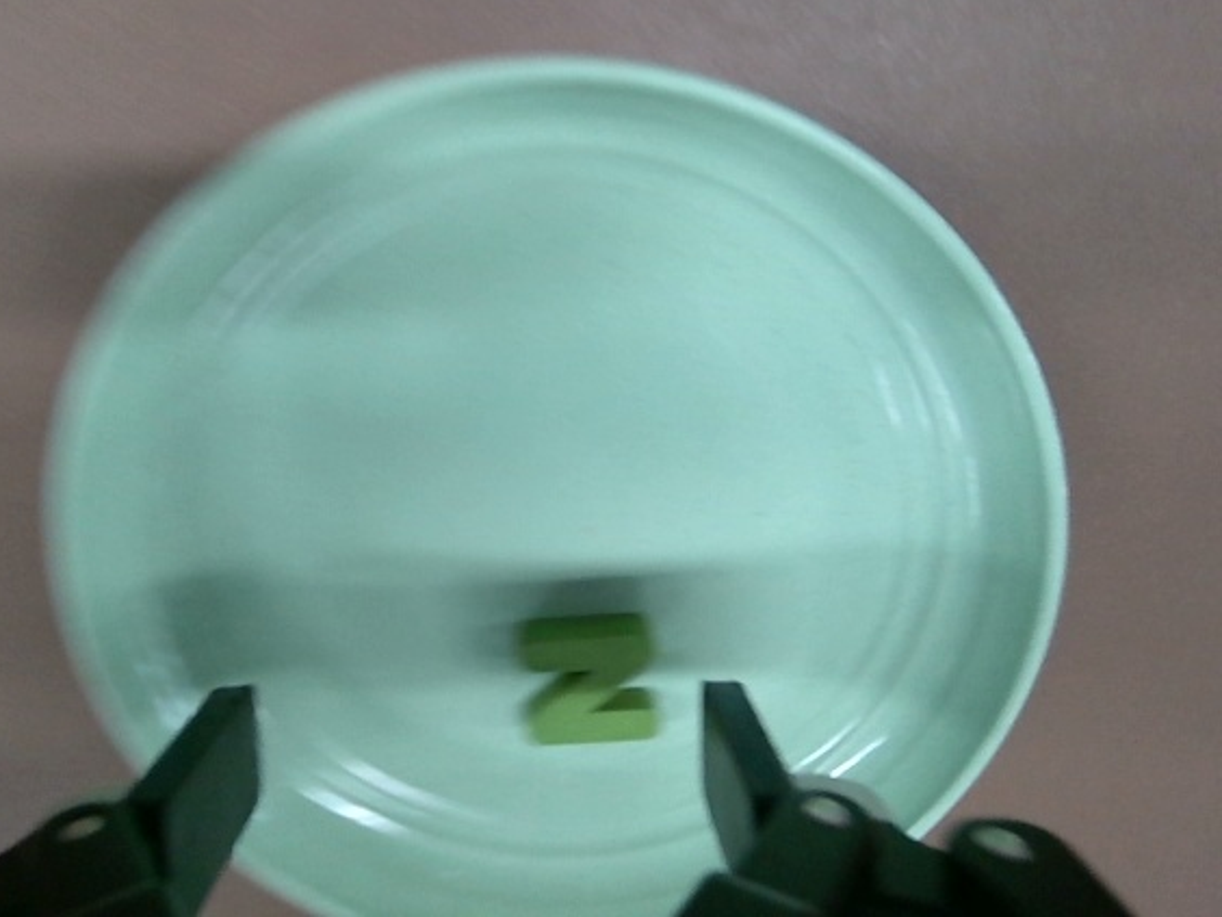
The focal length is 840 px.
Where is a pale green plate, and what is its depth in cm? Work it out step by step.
Position in the image: (516, 341)
Endpoints: (50, 487), (1064, 487)
Apparent size = 1064 - 50 = 1014 px
Real size ≈ 19.2 cm
Depth = focal length × real size / apparent size = 840 × 19.2 / 1014 = 15.9 cm
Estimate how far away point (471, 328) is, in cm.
17.1
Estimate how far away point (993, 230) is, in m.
0.166
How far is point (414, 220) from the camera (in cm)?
16.4
